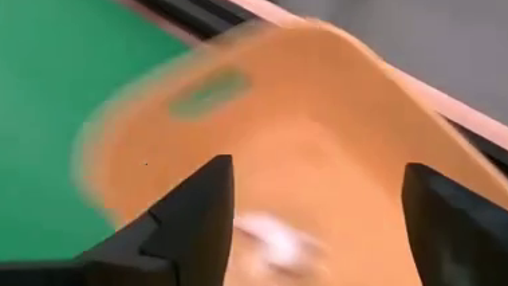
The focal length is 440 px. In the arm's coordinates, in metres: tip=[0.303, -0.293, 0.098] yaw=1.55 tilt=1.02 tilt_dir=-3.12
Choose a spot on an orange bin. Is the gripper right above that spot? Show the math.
Orange bin: pixel (276, 247)
Where the gripper would land: (323, 274)
Error right in the picture ≈ -0.018 m
Error up in the picture ≈ 0.010 m
Picture right, in the arm's axes = (cos(yaw), sin(yaw)) = (cos(1.55), sin(1.55)) = (0.021, 1.000)
Picture up, in the arm's axes = (-sin(yaw), cos(yaw)) = (-1.000, 0.021)
Move = error right × picture right + error up × picture up = -0.018 × (0.021, 1.000) + 0.010 × (-1.000, 0.021) = (-0.010, -0.018) m
Target = tip + move = (0.303, -0.293) + (-0.010, -0.018) = (0.293, -0.311) m
Distance to move = √((-0.010)² + (-0.018)²) = 0.021 m
Lined up (within 0.02 m)? 0.021 ≥ 0.02, so no
